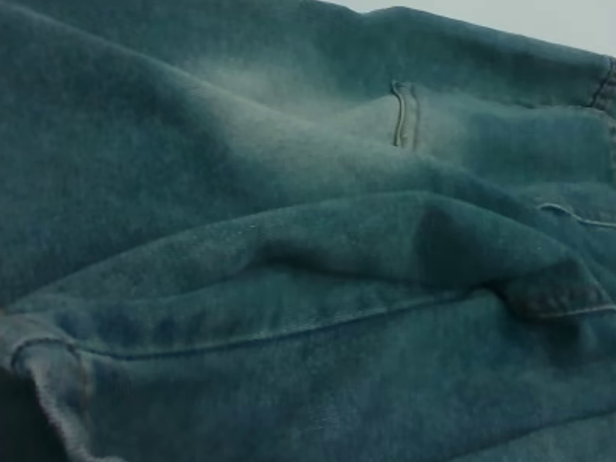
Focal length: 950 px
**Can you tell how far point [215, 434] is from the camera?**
About 24.9 cm

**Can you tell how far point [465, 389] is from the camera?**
About 30.6 cm

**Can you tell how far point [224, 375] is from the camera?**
About 26.2 cm

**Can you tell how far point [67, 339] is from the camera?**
About 22.4 cm

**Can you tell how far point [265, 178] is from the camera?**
About 32.4 cm

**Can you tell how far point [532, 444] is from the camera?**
About 29.1 cm

